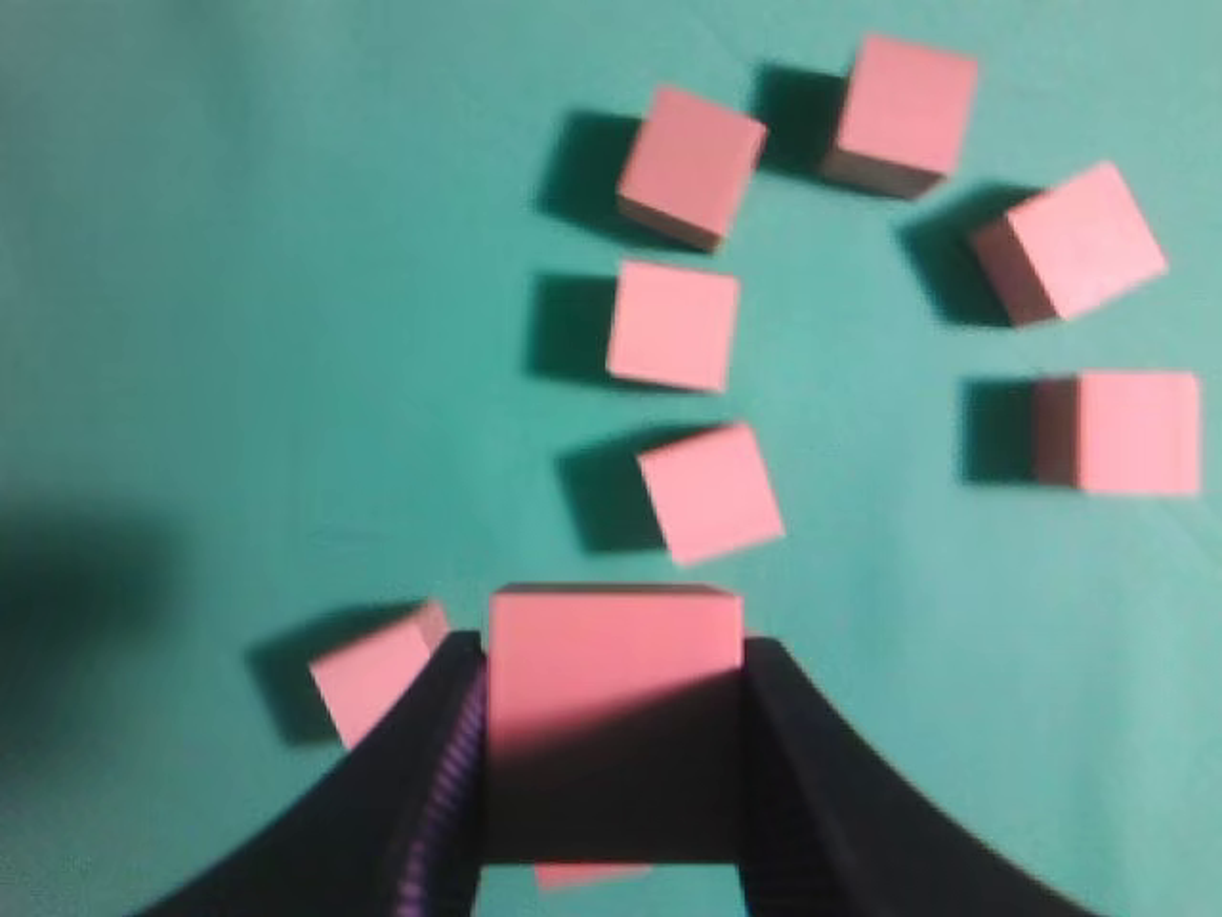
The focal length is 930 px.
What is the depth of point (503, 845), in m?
0.107
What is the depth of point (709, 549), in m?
0.245
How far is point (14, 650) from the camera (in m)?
0.280
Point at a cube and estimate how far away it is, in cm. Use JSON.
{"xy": [611, 723], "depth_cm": 10.9}
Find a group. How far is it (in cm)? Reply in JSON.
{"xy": [673, 325], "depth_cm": 24.5}
